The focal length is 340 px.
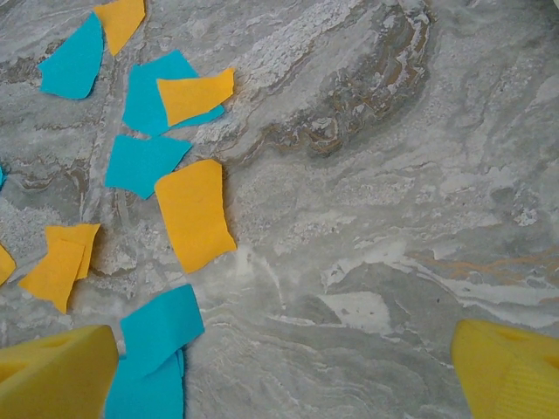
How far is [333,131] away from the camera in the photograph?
19.5cm

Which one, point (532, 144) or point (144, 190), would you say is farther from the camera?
point (144, 190)

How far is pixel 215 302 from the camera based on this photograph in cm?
19.7

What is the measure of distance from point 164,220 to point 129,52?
148mm

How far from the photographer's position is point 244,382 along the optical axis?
0.181 m

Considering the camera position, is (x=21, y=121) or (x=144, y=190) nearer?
(x=144, y=190)

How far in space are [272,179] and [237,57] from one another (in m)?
0.094

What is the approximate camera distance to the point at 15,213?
0.272 metres

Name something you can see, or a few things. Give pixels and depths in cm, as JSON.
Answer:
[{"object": "marble tabletop", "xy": [393, 175], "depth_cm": 17.9}]

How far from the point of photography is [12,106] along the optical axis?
304mm

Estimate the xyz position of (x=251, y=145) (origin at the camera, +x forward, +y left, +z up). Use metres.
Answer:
(0.211, 0.018, 0.040)

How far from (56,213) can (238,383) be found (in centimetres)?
18.9

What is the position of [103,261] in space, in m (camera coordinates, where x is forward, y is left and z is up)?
(0.231, 0.121, -0.035)

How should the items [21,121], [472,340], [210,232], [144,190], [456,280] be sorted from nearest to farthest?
[472,340] → [456,280] → [210,232] → [144,190] → [21,121]

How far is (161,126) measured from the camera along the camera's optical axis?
23.9cm

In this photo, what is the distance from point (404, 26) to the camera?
0.638ft

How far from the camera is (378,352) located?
0.163m

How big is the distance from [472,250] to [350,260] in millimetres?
57
